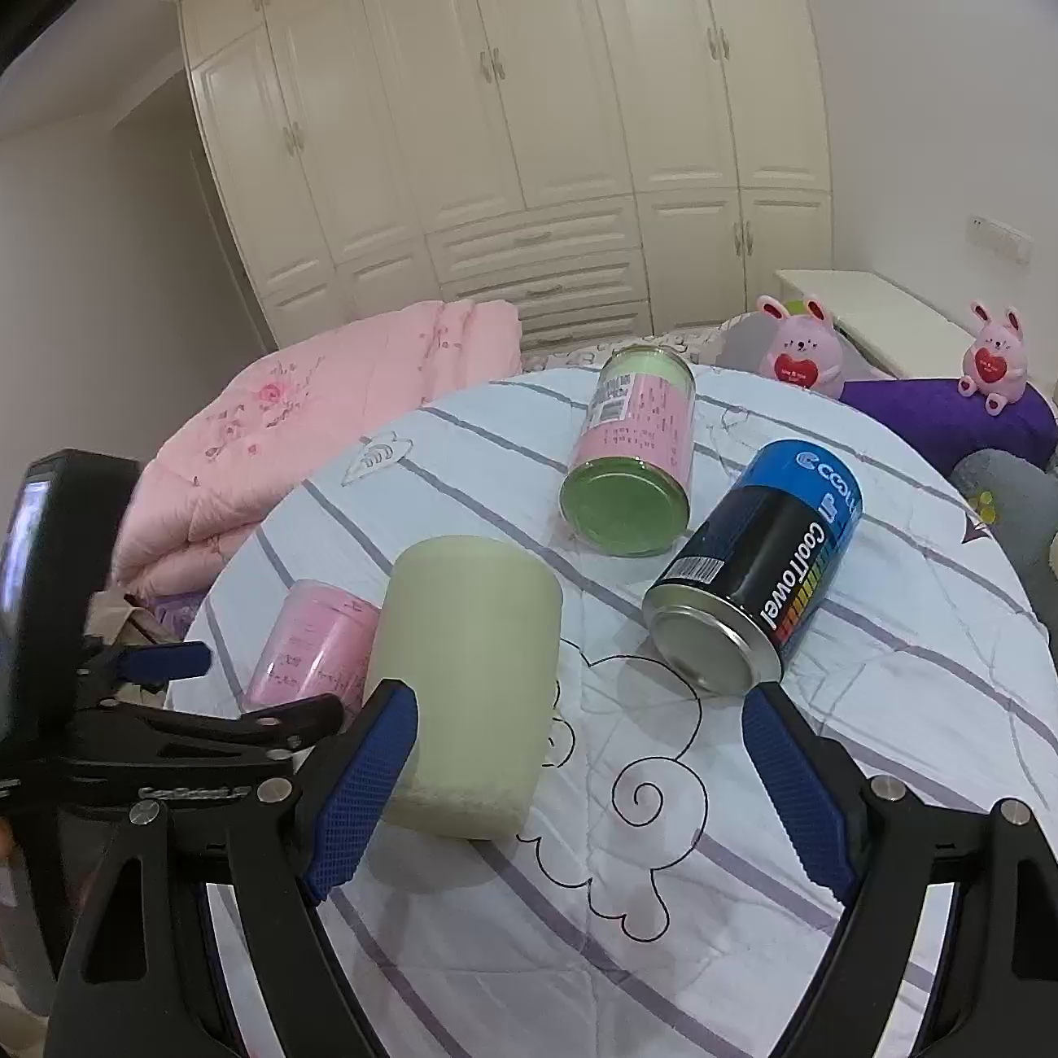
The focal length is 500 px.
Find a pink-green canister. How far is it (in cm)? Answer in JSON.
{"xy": [635, 456], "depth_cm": 23.4}
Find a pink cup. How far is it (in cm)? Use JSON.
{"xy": [313, 643], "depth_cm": 19.7}
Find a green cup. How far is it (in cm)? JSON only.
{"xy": [464, 684], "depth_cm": 16.2}
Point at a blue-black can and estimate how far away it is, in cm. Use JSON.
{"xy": [757, 570], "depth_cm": 17.6}
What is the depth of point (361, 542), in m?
0.324
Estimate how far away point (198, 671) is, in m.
0.203
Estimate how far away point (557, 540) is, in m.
0.292
